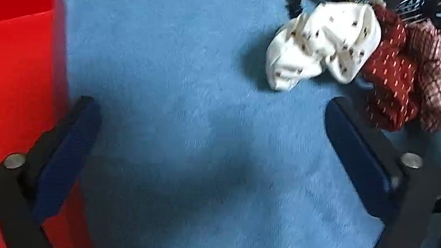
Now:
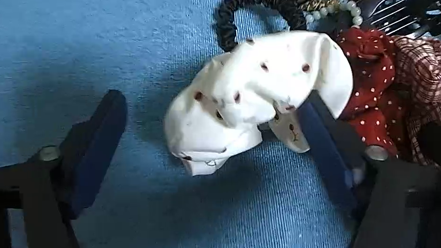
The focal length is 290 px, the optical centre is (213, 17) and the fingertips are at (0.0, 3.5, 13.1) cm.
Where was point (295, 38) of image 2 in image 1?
[348, 6]
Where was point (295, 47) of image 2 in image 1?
[348, 11]
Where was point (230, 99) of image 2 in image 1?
[313, 34]
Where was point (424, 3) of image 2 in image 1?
[434, 8]
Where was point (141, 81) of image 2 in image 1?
[238, 32]
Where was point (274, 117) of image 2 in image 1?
[333, 55]
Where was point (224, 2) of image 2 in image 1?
out of view
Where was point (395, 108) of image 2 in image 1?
[409, 66]
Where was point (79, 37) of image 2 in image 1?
[188, 1]
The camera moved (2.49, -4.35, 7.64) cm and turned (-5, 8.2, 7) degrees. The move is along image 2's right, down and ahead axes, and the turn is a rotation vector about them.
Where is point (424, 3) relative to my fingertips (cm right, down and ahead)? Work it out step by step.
In image 1: (434, 8)
Lens distortion: too large to triangulate
Depth by eye ~ 16.2 cm
Right of the camera ~ 14.7 cm
Down from the camera ~ -1.0 cm
From the fingertips = (right, down, depth) - fingertips = (14.7, -1.0, 16.2) - (0.0, 3.5, 13.1) = (14.7, -4.5, 3.1) cm
Between the fingers? no
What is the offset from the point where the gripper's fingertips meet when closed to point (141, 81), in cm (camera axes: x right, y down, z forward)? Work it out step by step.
In image 1: (238, 32)
Lens distortion: small
With the camera's turn undone = (238, 32) rotated by (5, -8.2, -7) degrees = (197, 6)
Parallax in y = 6 - 81 = -75 px
Pixels from centre = 6 - 17 = -11 px
Depth = (focal length * move down - pixels from centre * move ahead) / parallax = (290 * (-4.35) - (-11) * 7.64) / (-75) = (-1261.5 - (-84.04)) / (-75) = -1177.46 / (-75) = 15.7 cm
Right of the camera ~ -4.1 cm
Down from the camera ~ 3.6 cm
From the fingertips = (right, down, depth) - fingertips = (-4.1, 3.6, 15.7) - (0.0, 3.5, 13.1) = (-4.1, 0.1, 2.6) cm
Between the fingers? no
